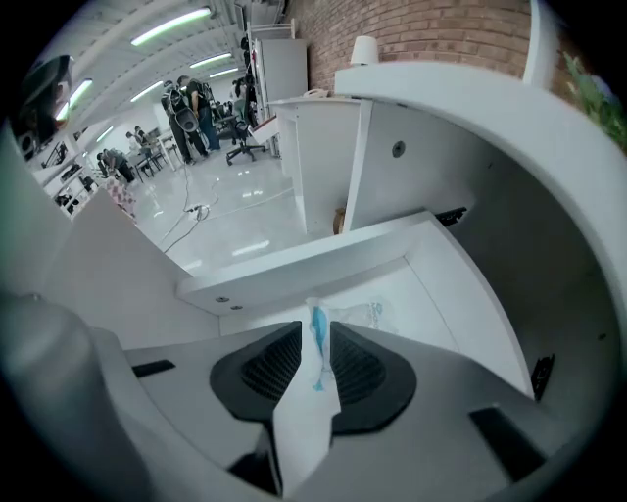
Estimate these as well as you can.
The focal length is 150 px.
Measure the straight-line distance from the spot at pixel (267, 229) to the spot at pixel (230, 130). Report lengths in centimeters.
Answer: Roughly 173.1 cm in a straight line.
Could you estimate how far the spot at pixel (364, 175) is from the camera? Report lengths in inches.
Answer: Roughly 4.5 in.
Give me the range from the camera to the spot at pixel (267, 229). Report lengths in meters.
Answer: Close to 1.009 m.
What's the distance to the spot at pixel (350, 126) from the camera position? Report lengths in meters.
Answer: Somewhere near 0.534 m.
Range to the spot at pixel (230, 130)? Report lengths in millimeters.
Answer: Estimated at 1503 mm.
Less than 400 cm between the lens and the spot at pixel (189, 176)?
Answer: yep
